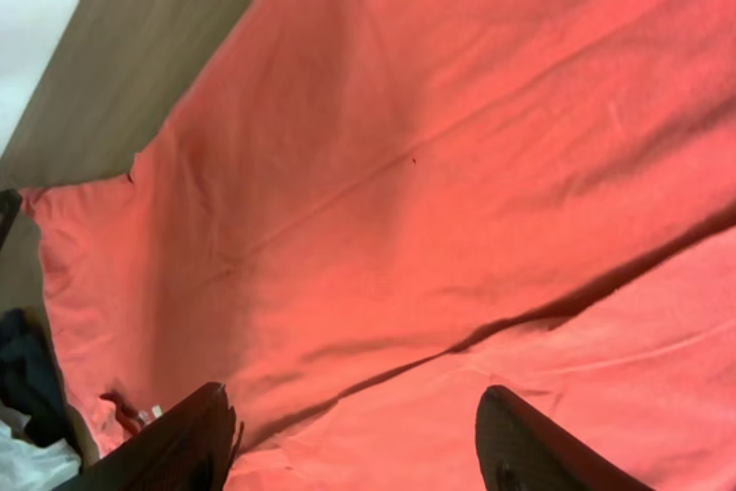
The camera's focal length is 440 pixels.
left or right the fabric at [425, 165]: Right
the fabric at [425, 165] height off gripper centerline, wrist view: Up: 0.9 centimetres
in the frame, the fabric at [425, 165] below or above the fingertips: Above
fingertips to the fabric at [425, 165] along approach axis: 17.0 centimetres
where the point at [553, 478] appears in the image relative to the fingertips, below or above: Below
